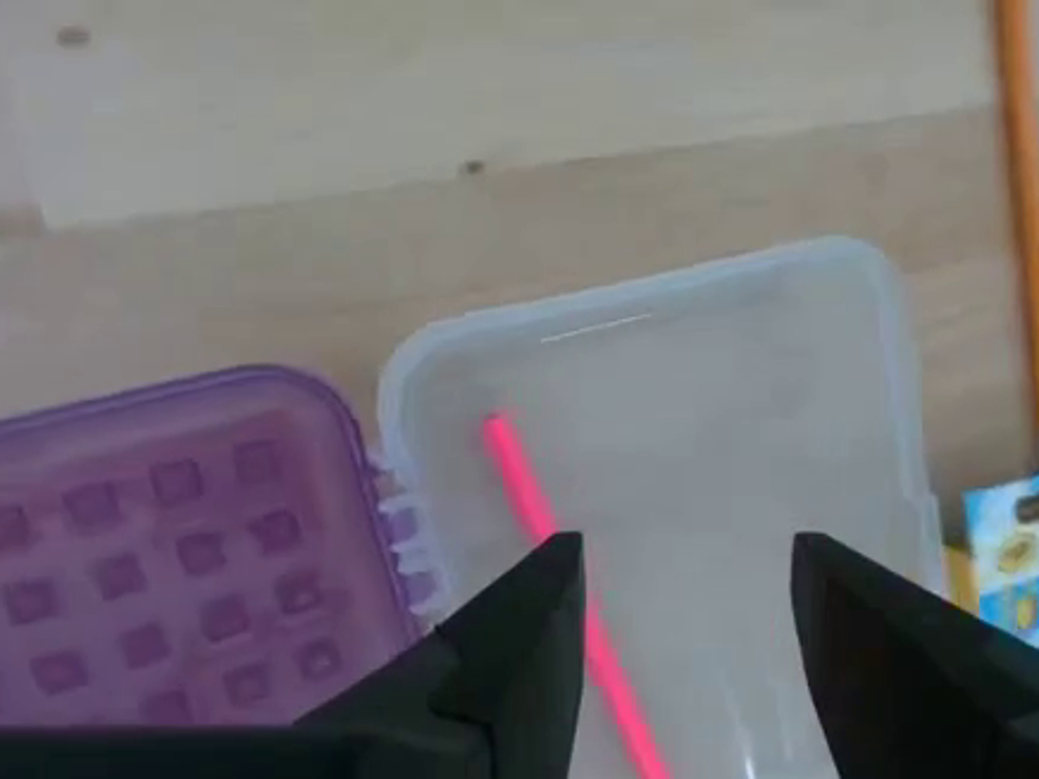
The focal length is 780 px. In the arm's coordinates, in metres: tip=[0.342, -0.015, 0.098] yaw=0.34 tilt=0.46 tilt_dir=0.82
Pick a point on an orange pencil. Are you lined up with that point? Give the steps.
Orange pencil: pixel (1016, 36)
Where the gripper would land: (509, 462)
Offset right in the picture ~ 0.167 m
Offset up in the picture ~ 0.125 m
Picture right, in the arm's axes = (cos(yaw), sin(yaw)) = (cos(0.34), sin(0.34)) = (0.943, 0.333)
Picture up, in the arm's axes = (-sin(yaw), cos(yaw)) = (-0.333, 0.943)
Move = offset right * picture right + offset up * picture up = 0.167 * (0.943, 0.333) + 0.125 * (-0.333, 0.943) = (0.116, 0.173) m
Goal = tip + move = (0.342, -0.015) + (0.116, 0.173) = (0.458, 0.158) m
Distance to move = sqrt(0.116**2 + 0.173**2) = 0.208 m
Lined up (within 0.02 m)? 0.208 >= 0.02, so no
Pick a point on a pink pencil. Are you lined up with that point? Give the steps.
Pink pencil: pixel (525, 491)
Where the gripper would land: (509, 462)
Offset right in the picture ~ 0.005 m
Offset up in the picture ~ -0.008 m
Picture right, in the arm's axes = (cos(yaw), sin(yaw)) = (cos(0.34), sin(0.34)) = (0.943, 0.333)
Picture up, in the arm's axes = (-sin(yaw), cos(yaw)) = (-0.333, 0.943)
Move = offset right * picture right + offset up * picture up = 0.005 * (0.943, 0.333) + (-0.008) * (-0.333, 0.943) = (0.007, -0.006) m
Goal = tip + move = (0.342, -0.015) + (0.007, -0.006) = (0.349, -0.021) m
Distance to move = sqrt(0.007**2 + (-0.006)**2) = 0.009 m
Lined up (within 0.02 m)? 0.009 < 0.02, so yes
